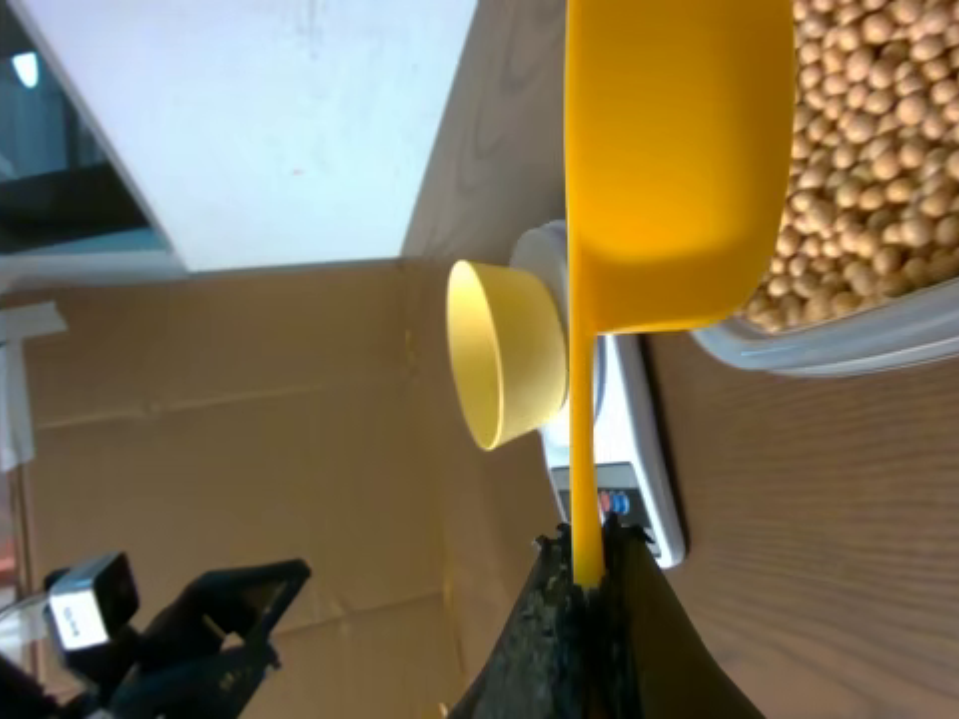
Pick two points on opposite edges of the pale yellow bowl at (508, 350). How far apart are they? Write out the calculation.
Real span ≈ 9.9 cm
Edge pixels: (490, 266), (523, 432)
Span in pixels = √((523 − 490)² + (432 − 266)²) = 169 px
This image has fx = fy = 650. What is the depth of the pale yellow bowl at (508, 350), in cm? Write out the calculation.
Depth = focal length × real span / span in pixels = 650 × 9.9 / 169 = 38.1 cm
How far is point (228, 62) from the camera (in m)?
0.60
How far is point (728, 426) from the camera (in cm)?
31.0
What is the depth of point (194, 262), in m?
1.07
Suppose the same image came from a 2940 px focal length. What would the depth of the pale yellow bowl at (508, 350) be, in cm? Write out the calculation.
Depth = focal length × real span / span in pixels = 2940 × 9.9 / 169 = 172.2 cm
